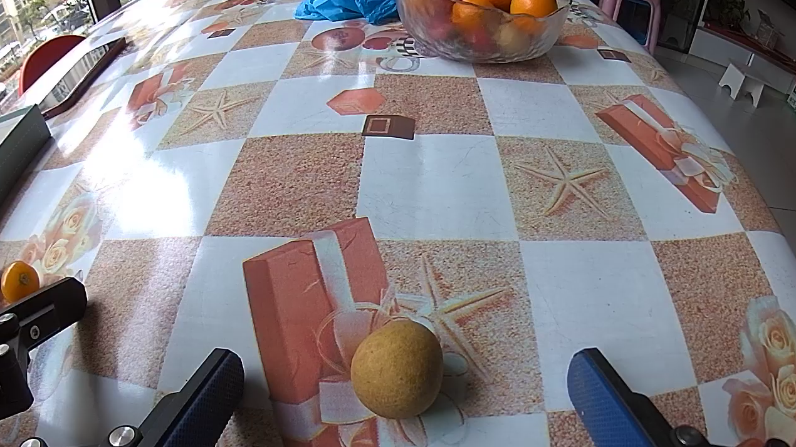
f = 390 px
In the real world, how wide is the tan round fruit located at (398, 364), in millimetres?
Around 24 mm, I'd say.
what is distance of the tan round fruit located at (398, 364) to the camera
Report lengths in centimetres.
Maybe 9 cm.
